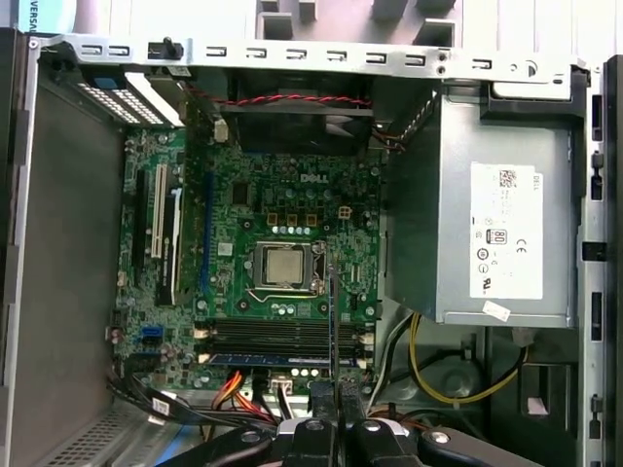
Operator: Give me the signed offset of the CPU socket from the camera along each of the axes x right, y down, z forward, in centimetres.
Robot: (-2.3, 2.5, 35.6)
